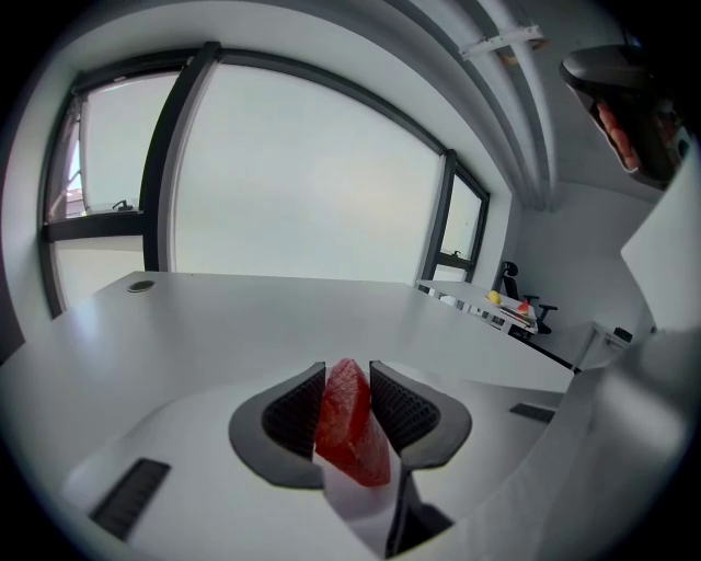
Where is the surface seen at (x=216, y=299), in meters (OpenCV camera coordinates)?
(-0.256, 0.034, 0.263)

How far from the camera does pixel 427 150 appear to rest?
0.978 metres

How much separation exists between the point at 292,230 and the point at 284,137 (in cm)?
44.6

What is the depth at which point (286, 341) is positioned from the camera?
0.219 meters

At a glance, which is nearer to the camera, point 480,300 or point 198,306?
point 198,306

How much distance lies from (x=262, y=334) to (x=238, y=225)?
0.637 metres

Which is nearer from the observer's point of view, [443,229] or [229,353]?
[229,353]

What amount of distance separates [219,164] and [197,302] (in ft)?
2.133

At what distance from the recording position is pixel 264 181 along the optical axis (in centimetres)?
61.5

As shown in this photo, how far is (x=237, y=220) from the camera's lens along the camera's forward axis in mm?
615

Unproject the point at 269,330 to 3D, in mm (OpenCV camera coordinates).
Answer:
(-123, 74, 231)

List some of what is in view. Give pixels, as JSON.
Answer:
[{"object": "white plate", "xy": [358, 513]}]

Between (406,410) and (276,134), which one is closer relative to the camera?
(406,410)

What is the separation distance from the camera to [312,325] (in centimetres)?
26.9

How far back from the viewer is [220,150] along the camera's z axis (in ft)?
1.559

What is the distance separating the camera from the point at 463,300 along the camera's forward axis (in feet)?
2.142

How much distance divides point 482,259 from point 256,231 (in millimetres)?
2124

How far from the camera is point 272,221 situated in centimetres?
69.2
